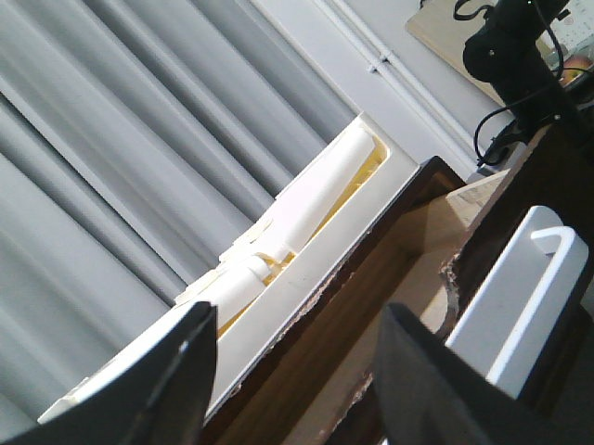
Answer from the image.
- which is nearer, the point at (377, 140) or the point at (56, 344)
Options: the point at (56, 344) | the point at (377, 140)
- the point at (377, 140)
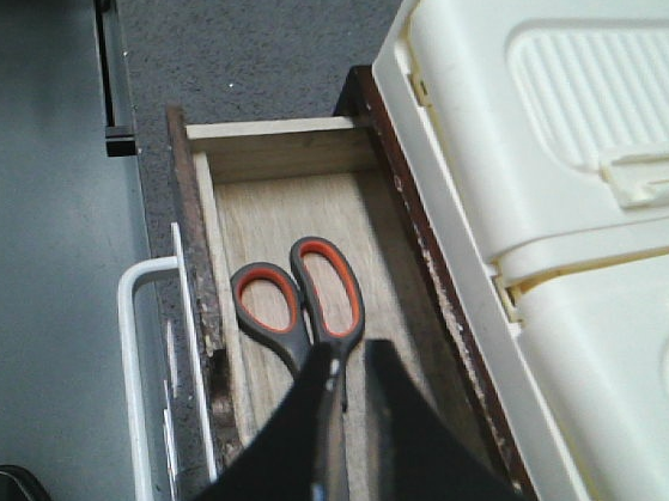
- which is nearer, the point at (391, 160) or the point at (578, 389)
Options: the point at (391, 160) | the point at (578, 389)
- the point at (578, 389)
